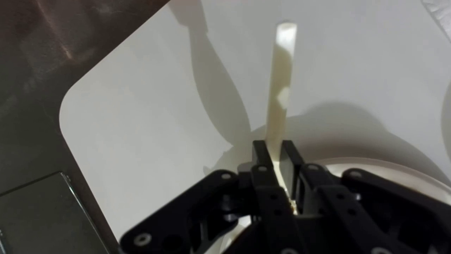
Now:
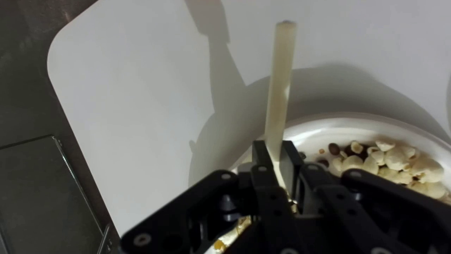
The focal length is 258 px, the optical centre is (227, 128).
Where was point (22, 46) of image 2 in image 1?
[26, 87]
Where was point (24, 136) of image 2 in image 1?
[33, 174]
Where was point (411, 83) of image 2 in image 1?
[405, 124]
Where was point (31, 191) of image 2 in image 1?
[43, 229]
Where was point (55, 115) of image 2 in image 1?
[61, 151]
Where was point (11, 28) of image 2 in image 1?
[15, 71]
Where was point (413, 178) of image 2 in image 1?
hidden
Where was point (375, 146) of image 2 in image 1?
hidden
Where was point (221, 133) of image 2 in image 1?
hidden
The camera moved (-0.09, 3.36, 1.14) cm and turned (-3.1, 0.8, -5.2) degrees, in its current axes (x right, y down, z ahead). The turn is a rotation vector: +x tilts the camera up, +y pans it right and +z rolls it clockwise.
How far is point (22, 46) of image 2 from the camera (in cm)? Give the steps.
In image 1: (26, 87)
Lens distortion: small
Corrected for the turn = (26, 87) rotated by (3.1, -0.8, 5.2) degrees = (23, 53)
Disparity in y = 53 - 46 = 7 px, too small to triangulate
Estimated depth ≈ 126.5 cm
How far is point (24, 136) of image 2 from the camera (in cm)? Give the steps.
In image 1: (33, 174)
Lens distortion: small
Corrected for the turn = (33, 174) rotated by (3.1, -0.8, 5.2) degrees = (26, 142)
Disparity in y = 142 - 136 = 6 px, too small to triangulate
Estimated depth ≈ 122.9 cm
